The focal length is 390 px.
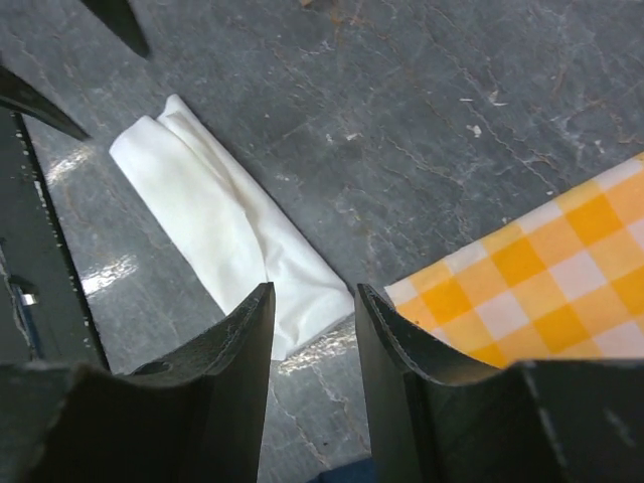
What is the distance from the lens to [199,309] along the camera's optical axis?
32.1 cm

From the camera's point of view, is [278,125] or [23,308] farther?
[23,308]

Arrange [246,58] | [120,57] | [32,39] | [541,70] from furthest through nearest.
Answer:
1. [32,39]
2. [120,57]
3. [246,58]
4. [541,70]

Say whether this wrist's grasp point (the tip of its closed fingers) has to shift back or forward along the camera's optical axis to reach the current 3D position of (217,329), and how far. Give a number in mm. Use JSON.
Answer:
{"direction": "back", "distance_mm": 48}

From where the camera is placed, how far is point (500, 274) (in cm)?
25.8

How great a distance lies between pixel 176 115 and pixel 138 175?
0.060 m

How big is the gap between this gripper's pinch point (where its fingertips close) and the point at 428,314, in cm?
14.3

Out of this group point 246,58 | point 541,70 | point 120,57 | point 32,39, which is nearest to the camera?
point 541,70

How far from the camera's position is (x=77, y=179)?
1.155ft

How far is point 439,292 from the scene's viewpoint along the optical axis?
26.5 centimetres

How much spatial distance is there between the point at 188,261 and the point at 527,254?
0.248m

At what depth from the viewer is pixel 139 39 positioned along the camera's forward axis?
234 millimetres

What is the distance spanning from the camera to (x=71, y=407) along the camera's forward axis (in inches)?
1.33

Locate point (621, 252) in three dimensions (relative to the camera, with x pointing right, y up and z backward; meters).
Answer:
(0.189, -0.006, -0.244)

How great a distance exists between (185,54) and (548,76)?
27.7 cm

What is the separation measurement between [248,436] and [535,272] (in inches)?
8.91

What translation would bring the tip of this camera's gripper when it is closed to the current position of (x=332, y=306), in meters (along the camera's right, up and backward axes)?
(0.011, -0.025, -0.131)

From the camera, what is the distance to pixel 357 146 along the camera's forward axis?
29.0 centimetres

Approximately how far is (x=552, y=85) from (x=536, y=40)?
32 mm

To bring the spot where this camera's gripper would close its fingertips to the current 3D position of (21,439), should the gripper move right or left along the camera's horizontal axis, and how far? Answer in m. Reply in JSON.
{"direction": "left", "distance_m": 0.022}

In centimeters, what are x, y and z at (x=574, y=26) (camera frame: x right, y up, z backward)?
(16.7, 14.2, -25.6)

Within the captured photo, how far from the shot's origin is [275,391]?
0.304 metres

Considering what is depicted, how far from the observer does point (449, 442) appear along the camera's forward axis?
55 mm

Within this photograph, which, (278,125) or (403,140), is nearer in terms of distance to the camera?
(403,140)

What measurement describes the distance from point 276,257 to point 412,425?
24.1 centimetres

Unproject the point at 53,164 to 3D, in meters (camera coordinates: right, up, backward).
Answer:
(-0.245, 0.072, -0.359)
